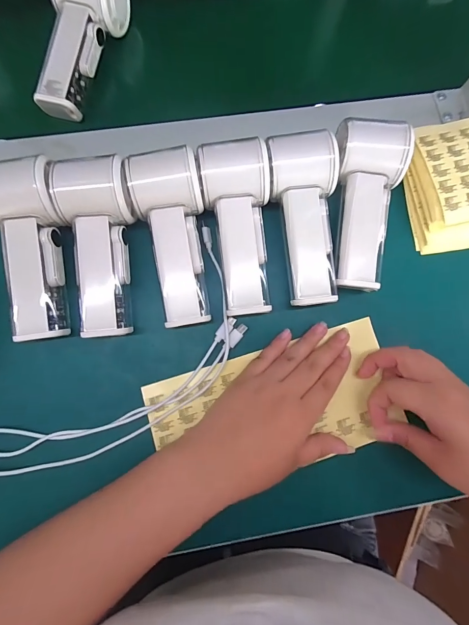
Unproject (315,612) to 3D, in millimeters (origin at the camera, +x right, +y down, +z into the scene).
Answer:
(47, 172, 193)

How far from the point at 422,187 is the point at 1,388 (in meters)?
0.430

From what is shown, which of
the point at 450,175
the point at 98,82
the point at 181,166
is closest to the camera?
the point at 181,166

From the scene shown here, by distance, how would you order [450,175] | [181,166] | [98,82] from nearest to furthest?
[181,166] < [450,175] < [98,82]

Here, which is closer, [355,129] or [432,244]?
[355,129]

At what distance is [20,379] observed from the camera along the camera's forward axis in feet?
0.948

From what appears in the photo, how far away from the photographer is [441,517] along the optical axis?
0.879m

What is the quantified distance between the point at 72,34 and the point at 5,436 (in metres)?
0.373

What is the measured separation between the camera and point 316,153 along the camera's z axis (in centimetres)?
25.5

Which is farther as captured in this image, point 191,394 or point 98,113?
point 98,113

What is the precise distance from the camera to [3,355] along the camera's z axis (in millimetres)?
287

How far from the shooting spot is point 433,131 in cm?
29.7

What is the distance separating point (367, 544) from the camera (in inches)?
17.23

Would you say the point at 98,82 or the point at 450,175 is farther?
the point at 98,82

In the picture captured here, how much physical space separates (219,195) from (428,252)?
20.9cm

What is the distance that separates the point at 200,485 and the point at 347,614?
0.108 meters

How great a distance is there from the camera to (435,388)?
9.18 inches

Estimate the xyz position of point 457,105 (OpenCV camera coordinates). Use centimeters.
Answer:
(23.6, -22.0, 31.8)

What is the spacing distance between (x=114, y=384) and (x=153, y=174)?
0.610 ft

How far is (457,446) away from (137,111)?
0.485 m

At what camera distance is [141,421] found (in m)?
0.284

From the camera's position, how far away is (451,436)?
22.4cm

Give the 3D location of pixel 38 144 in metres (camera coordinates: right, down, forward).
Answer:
(-0.187, -0.162, 0.298)
